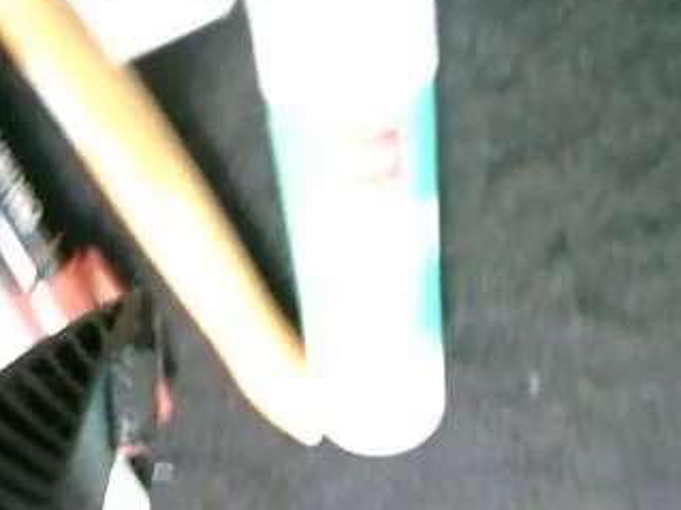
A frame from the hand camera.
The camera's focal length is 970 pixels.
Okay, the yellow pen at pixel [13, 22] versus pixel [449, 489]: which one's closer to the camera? The yellow pen at pixel [13, 22]
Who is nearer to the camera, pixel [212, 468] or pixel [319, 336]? Pixel [319, 336]
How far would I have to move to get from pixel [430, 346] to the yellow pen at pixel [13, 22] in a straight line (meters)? 0.084 m
